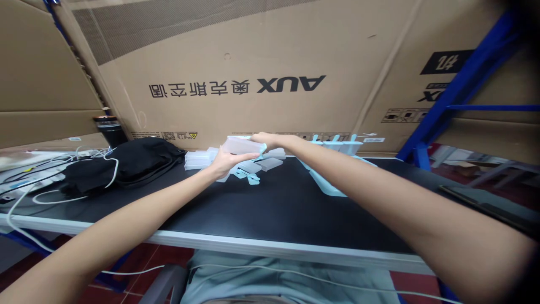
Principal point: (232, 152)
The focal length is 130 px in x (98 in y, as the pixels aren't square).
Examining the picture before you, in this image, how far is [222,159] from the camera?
0.30 meters

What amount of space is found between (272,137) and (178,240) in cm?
33.6

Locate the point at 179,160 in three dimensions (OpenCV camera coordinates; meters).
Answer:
(-0.201, 0.038, 0.505)

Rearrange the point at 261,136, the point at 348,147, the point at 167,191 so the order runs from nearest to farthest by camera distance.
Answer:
1. the point at 167,191
2. the point at 261,136
3. the point at 348,147

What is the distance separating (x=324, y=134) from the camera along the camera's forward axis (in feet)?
1.58

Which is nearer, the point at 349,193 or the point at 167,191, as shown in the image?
the point at 349,193

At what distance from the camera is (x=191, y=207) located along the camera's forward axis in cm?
28.2

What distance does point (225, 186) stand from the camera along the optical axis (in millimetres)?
354

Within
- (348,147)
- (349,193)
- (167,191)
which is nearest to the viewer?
(349,193)

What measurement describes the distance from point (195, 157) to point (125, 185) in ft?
0.71

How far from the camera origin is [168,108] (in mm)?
502

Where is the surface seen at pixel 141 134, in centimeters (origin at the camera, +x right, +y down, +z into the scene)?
(-39.8, -10.1, 58.0)

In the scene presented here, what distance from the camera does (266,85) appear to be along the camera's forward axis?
41.6cm

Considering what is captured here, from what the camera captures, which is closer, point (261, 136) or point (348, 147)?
point (261, 136)

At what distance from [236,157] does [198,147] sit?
0.32 m

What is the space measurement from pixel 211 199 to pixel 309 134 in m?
0.44

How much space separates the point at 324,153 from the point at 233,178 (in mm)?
239

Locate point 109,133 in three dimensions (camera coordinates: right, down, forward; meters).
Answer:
(-0.467, -0.094, 0.507)

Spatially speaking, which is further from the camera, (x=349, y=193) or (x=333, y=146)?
(x=333, y=146)

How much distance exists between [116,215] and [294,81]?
0.58 metres

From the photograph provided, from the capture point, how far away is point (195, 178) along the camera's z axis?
0.904 ft

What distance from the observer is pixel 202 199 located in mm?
302

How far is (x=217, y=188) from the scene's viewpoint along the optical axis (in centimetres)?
34.2
